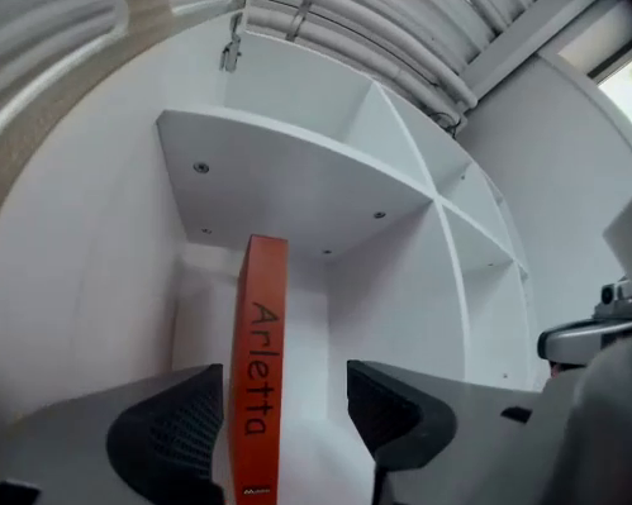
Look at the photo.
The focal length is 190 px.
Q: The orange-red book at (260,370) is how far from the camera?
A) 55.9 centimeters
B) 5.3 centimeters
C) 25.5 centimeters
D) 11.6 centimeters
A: D
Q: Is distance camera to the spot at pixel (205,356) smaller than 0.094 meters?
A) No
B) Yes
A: A
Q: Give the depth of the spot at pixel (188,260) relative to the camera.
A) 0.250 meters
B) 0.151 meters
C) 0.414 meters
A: A
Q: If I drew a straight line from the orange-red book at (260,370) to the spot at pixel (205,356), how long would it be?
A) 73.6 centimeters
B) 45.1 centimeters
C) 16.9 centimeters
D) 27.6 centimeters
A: C
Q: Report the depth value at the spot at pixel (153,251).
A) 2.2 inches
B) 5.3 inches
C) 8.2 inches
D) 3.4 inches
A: B
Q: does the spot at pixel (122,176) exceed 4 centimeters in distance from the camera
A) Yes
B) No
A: A
